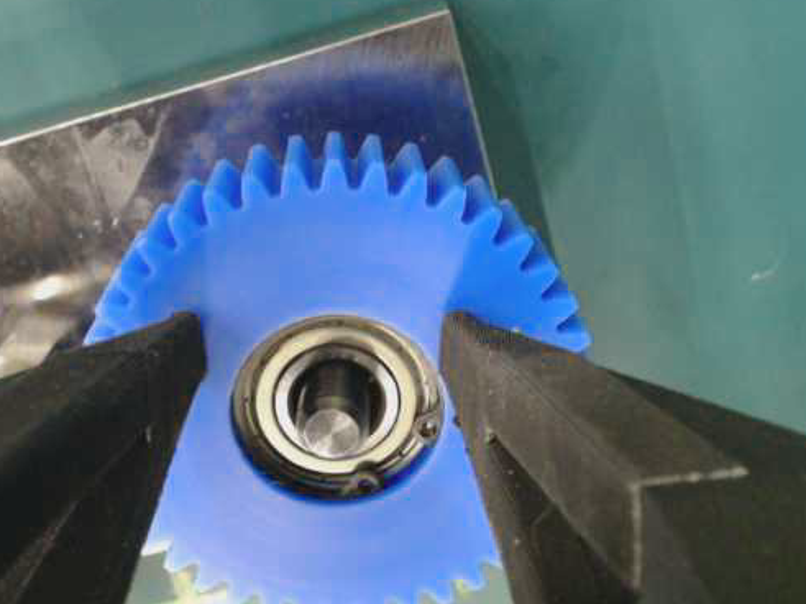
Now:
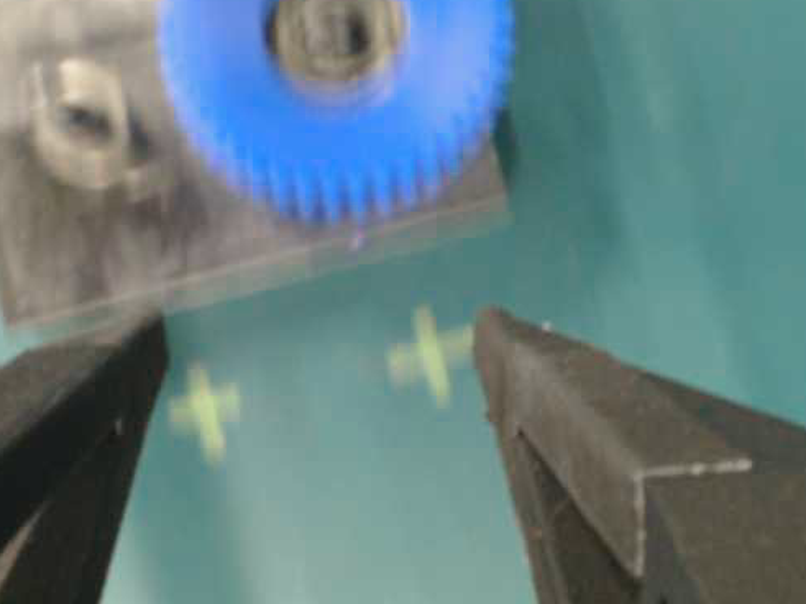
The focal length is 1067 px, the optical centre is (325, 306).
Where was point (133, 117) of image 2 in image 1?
hidden
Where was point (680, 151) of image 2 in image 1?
[781, 345]
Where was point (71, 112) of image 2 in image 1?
out of view
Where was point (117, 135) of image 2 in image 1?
hidden
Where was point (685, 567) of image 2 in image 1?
on the gripper
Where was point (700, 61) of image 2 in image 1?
out of view
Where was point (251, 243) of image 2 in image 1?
hidden
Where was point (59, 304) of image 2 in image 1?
hidden
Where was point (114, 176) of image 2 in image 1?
hidden
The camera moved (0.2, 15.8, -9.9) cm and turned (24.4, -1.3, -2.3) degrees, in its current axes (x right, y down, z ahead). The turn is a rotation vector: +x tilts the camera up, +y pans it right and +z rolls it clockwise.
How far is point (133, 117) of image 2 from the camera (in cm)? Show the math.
In image 1: hidden, so can't triangulate
Estimated depth ≈ 30.0 cm
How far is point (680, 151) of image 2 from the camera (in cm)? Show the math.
In image 1: (781, 345)
Lens distortion: small
Without the rotation = (781, 345) rotated by (-24.4, 1.3, 2.3) degrees = (856, 864)
Parallax in y = 864 - 151 = 713 px
Pixels from centre = 864 - 306 = 558 px
Depth = (focal length × move down - pixels from centre × move ahead) / parallax = (1067 × 15.8 - 558 × (-9.9)) / 713 = (16858.6 - (-5524.2)) / 713 = 22382.8 / 713 = 31.4 cm
